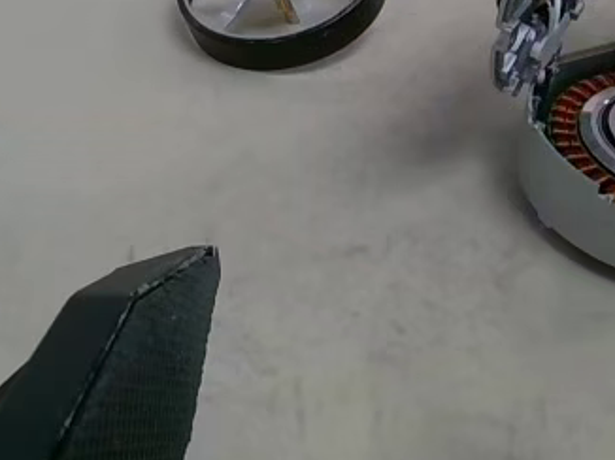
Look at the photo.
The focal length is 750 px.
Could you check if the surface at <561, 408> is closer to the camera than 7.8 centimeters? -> No
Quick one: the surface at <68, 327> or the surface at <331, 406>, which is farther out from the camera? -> The surface at <331, 406>
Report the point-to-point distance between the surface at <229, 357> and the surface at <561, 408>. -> About 7.9 centimeters
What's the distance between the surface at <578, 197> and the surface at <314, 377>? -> About 8.2 centimeters
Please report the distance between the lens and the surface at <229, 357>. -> About 18.3 centimeters
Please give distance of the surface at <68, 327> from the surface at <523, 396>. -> About 12.3 centimeters
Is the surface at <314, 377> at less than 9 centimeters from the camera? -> No
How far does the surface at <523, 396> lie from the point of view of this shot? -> About 17.0 centimeters
